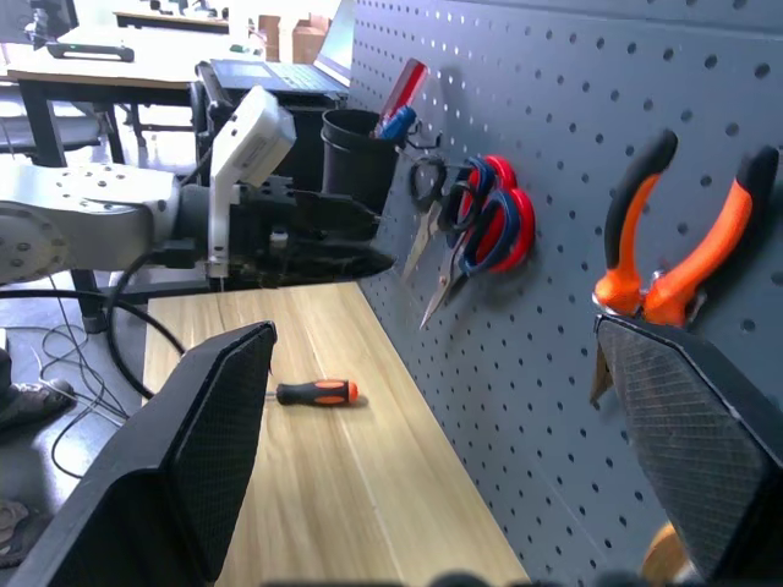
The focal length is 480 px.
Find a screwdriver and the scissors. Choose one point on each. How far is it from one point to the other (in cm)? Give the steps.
Screwdriver: at (324, 391), depth ≈ 49.6 cm
Scissors: at (466, 262), depth ≈ 37.4 cm
Offset across the image ≈ 17.7 cm
Depth offset = 49.6 − 37.4 = 12.2 cm
Distance = √(offset across the image² + depth offset²) = √(17.7² + 12.2²) = 21.5 cm
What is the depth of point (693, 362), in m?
0.076
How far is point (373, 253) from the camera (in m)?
0.339
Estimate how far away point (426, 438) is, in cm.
47.9
